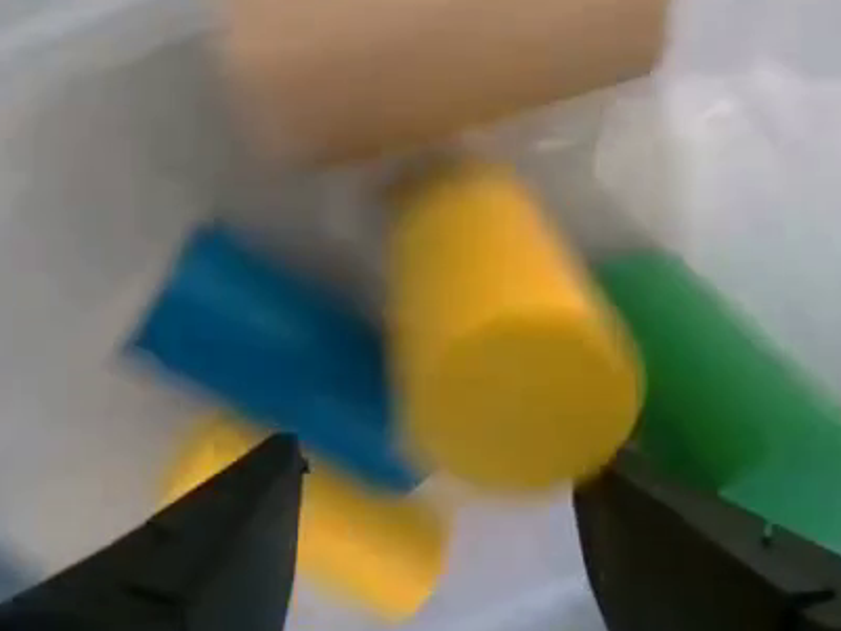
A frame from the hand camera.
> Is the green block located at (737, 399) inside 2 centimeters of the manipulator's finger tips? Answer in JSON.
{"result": false}
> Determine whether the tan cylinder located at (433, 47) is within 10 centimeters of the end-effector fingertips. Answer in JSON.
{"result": true}
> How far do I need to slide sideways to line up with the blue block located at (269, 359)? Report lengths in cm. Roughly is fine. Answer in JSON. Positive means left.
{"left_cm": 3}
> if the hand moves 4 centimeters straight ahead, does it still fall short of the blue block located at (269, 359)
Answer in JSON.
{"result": false}
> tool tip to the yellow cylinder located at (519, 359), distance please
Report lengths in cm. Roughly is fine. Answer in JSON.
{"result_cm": 3}
